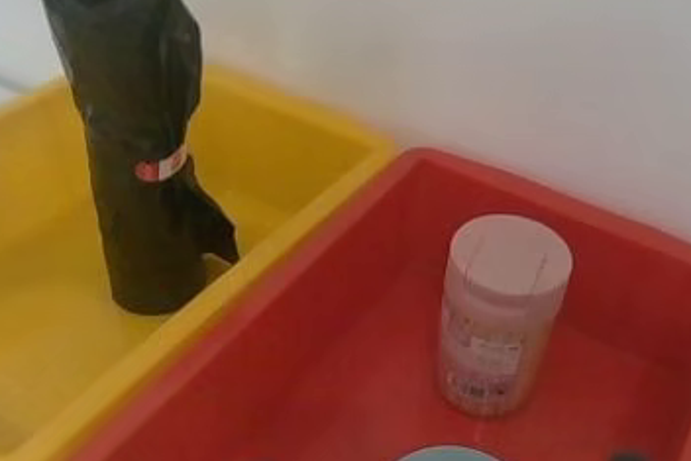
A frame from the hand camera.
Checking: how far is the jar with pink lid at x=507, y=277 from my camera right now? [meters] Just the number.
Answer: 0.302
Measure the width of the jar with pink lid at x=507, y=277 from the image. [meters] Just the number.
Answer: 0.046
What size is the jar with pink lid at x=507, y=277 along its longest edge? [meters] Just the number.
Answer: 0.090
